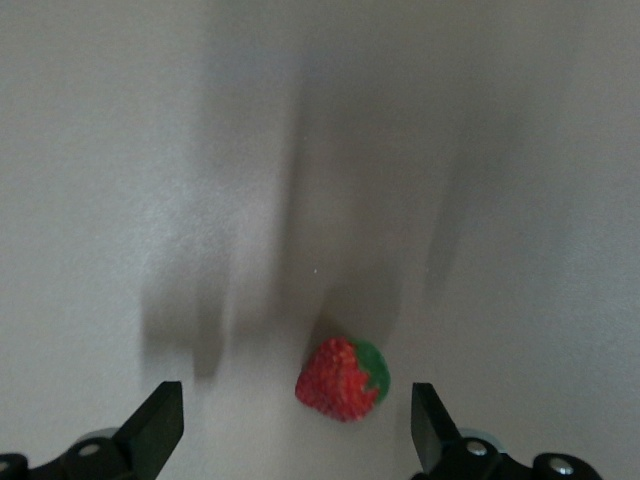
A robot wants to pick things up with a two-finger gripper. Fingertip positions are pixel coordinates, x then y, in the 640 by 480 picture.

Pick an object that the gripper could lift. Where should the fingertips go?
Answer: [[292, 341], [400, 409]]

